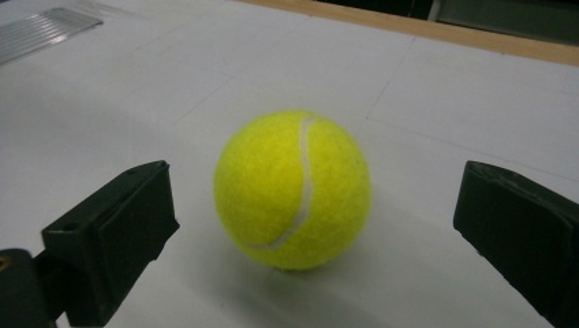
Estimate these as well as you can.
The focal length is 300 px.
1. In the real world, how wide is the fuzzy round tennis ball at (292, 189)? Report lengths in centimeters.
5.8 centimeters.
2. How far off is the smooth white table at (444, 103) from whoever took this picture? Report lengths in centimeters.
22.5 centimeters.
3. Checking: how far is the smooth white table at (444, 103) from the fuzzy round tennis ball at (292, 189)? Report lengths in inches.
7.1 inches.
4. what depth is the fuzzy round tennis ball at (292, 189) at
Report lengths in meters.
0.098 meters.
